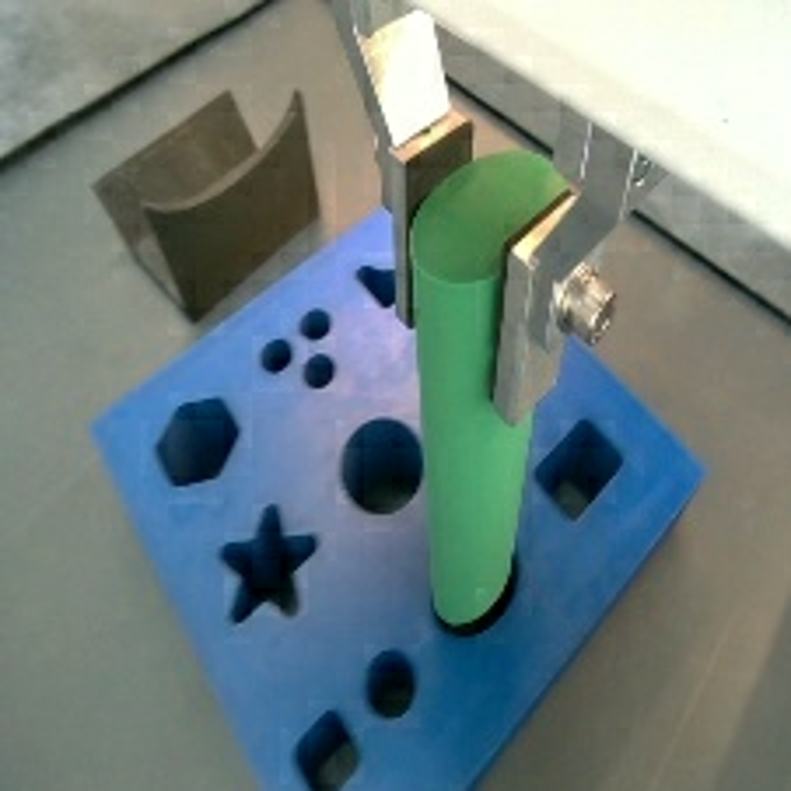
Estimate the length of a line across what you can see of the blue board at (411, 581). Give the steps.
True size ≈ 23.0 cm
Endpoints: (185, 355), (534, 704)
Size in the image = √((534 - 185)² + (704 - 355)²) = 494 px
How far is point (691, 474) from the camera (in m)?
0.275
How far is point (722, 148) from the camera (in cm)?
6.6
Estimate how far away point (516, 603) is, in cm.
24.8
